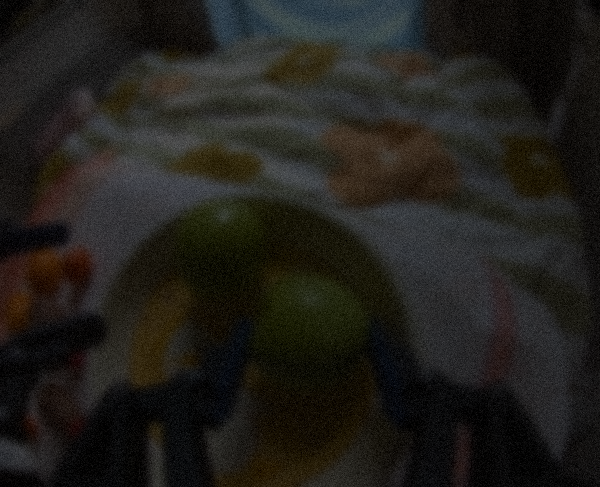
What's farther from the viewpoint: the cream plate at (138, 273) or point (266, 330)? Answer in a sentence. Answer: The cream plate at (138, 273) is the more distant one.
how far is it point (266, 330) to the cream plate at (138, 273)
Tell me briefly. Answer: ~11.7 cm
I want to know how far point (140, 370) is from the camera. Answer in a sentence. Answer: I'd say 13.6 cm.
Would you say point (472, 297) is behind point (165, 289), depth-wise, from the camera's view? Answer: No
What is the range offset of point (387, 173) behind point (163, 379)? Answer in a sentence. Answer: That's about 28.2 cm.
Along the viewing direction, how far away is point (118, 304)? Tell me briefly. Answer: 14.4 cm.
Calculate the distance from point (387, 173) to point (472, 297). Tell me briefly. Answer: approx 32.2 cm
